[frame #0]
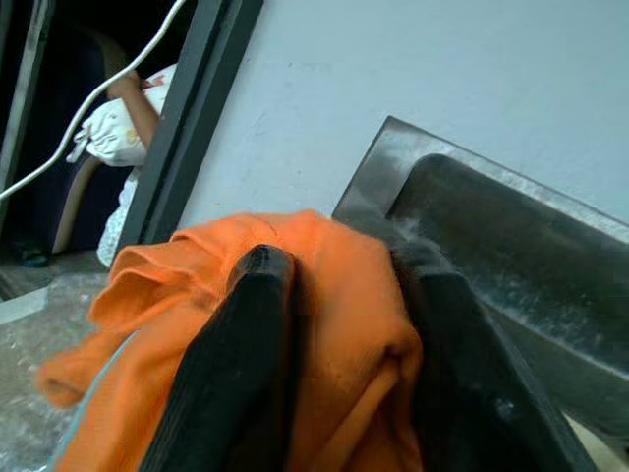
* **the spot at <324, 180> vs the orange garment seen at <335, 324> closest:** The orange garment seen at <335, 324>
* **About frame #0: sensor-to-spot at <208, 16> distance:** 642 mm
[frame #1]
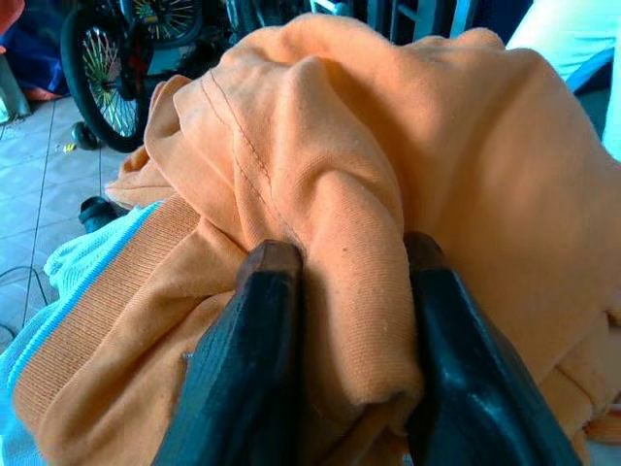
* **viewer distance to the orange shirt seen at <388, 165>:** 88 mm
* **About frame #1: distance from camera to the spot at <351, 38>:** 102 mm
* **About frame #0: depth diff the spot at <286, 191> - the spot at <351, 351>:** 626 mm
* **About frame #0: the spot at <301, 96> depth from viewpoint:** 660 mm
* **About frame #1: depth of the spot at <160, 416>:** 85 mm
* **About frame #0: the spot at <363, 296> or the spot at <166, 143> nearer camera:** The spot at <363, 296>
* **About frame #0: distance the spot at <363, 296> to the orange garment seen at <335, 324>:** 8 mm
